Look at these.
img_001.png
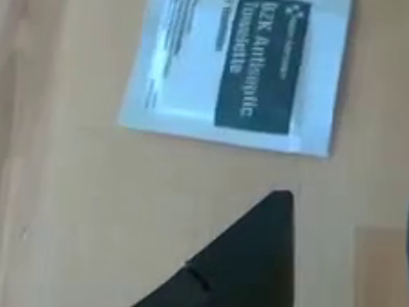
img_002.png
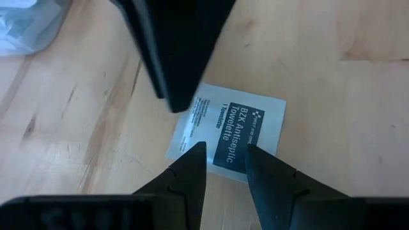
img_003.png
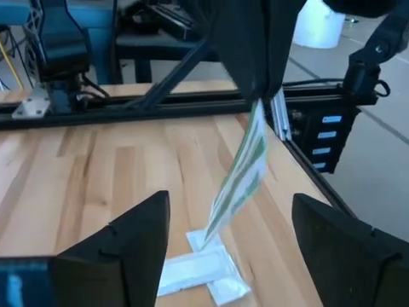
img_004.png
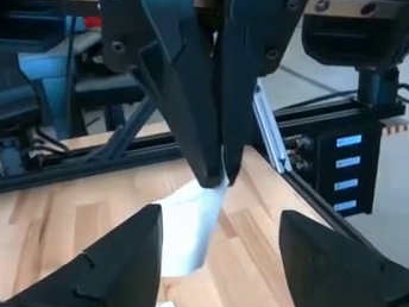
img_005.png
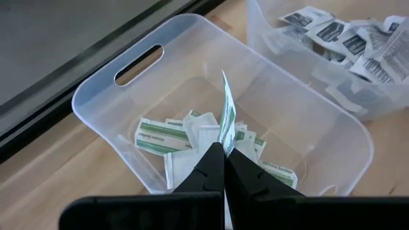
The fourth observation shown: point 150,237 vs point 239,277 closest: point 150,237
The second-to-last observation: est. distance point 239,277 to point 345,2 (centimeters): 26
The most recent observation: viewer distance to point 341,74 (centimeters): 19
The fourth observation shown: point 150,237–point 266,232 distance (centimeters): 34
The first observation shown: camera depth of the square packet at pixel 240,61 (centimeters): 16
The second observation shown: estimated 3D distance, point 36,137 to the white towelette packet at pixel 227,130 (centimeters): 15
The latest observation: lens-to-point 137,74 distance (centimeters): 27
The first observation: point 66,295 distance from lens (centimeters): 16
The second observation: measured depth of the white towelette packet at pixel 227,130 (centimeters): 12
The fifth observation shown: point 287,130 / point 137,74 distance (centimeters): 20
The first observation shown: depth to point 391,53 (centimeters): 14
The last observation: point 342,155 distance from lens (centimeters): 21
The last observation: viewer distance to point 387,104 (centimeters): 20
